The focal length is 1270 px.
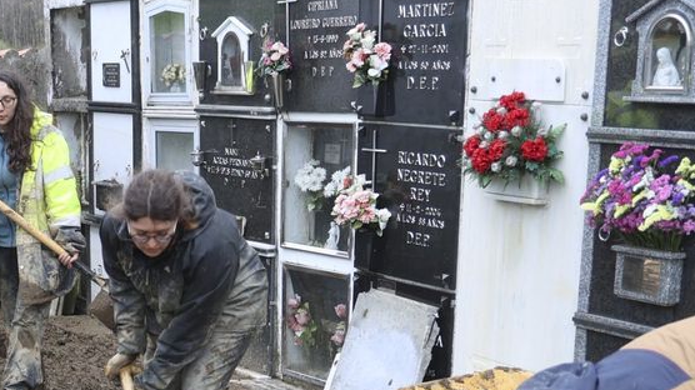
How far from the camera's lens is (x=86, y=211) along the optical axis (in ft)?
32.7

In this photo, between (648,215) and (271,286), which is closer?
(648,215)

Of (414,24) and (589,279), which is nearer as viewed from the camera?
(589,279)

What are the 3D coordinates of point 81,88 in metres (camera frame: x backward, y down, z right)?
(-10.35, -0.89, -2.18)

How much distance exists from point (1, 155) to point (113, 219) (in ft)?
7.30

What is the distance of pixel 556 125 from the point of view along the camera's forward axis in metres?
5.93

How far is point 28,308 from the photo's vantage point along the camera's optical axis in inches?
250

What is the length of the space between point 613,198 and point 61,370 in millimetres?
3579

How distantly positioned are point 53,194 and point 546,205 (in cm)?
243

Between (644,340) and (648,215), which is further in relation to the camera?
(648,215)

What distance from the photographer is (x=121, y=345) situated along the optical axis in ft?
15.9

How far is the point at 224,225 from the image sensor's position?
14.5 ft

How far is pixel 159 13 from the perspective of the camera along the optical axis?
8.97 m

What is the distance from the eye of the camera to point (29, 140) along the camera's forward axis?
635cm

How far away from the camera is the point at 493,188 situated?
6233 mm

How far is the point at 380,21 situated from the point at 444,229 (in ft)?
3.97

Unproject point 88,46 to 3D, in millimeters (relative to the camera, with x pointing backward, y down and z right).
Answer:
(-9864, -1165, -2027)

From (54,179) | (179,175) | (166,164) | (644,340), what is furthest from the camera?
(166,164)

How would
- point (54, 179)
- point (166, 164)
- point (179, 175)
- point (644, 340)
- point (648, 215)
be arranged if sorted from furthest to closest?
point (166, 164) → point (54, 179) → point (648, 215) → point (179, 175) → point (644, 340)

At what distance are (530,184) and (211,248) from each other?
7.07 ft

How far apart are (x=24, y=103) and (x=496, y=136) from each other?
2356mm

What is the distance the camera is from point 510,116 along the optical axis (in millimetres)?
5940

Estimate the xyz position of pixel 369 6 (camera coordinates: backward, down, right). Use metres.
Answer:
(-7.07, -1.02, 0.11)
